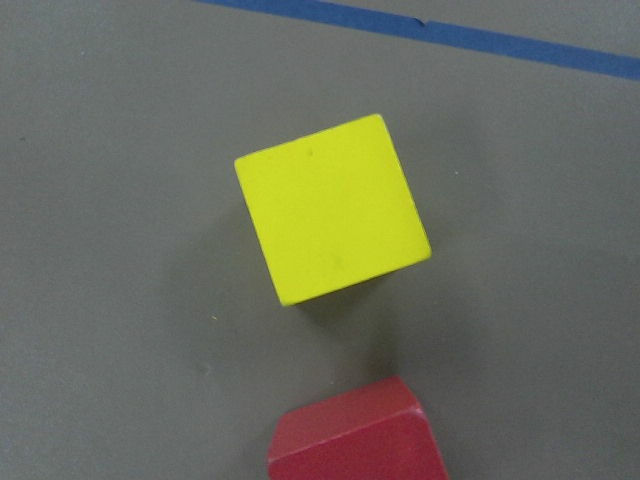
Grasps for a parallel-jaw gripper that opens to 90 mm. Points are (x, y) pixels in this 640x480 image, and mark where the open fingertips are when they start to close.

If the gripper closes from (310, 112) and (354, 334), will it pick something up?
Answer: Yes

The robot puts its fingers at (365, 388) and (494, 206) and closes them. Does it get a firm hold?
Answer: No

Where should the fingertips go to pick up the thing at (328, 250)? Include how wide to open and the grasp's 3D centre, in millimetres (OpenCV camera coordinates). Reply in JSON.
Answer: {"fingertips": [[239, 251], [422, 190]], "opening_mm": 72, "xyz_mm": [4, -8, 173]}

